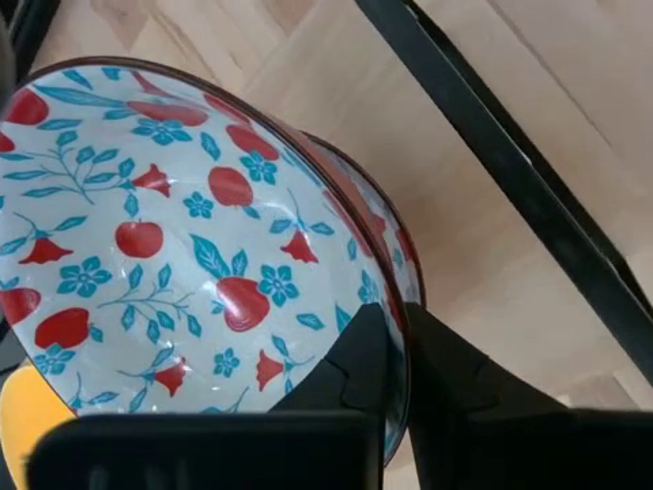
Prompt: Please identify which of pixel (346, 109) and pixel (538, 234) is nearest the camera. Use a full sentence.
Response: When pixel (346, 109) and pixel (538, 234) are compared by distance to the camera, the closer is pixel (538, 234).

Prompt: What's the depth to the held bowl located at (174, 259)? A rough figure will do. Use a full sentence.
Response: The depth of the held bowl located at (174, 259) is 15 cm.

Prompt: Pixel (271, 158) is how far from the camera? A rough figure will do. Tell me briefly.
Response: Pixel (271, 158) is at a depth of 12 cm.

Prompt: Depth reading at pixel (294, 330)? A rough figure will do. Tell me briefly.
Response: Along the camera's viewing axis, pixel (294, 330) is 13 cm out.

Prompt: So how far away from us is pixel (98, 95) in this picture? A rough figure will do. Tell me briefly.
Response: Pixel (98, 95) sits 11 cm from the camera.

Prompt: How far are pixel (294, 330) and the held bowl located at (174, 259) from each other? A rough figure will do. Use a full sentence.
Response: Measured point to point, pixel (294, 330) and the held bowl located at (174, 259) are 5 cm apart.

